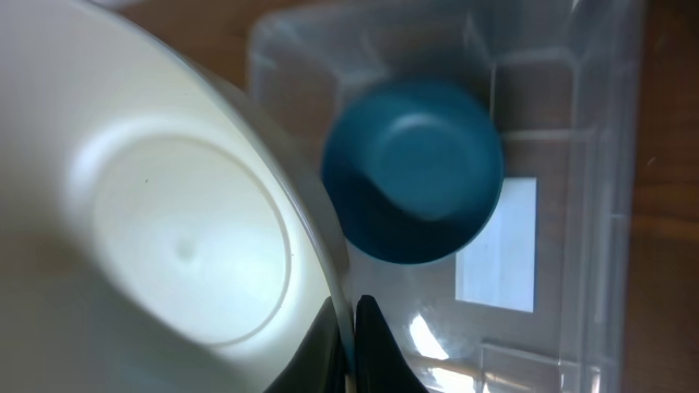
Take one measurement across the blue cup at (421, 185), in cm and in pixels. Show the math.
Physical span ≈ 16.1 cm
Opposite edges: (381, 88), (449, 253)
Span in pixels = sqrt((449 - 381)^2 + (253 - 88)^2) = 178 px
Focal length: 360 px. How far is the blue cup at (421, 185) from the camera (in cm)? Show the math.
Depth = focal length * physical span / span in pixels = 360 * 16.1 / 178 = 32.6 cm
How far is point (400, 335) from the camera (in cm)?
38.7
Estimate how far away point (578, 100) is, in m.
0.30
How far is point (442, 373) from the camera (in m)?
0.37
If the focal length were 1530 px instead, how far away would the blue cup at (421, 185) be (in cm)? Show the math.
Depth = focal length * physical span / span in pixels = 1530 * 16.1 / 178 = 138.4 cm
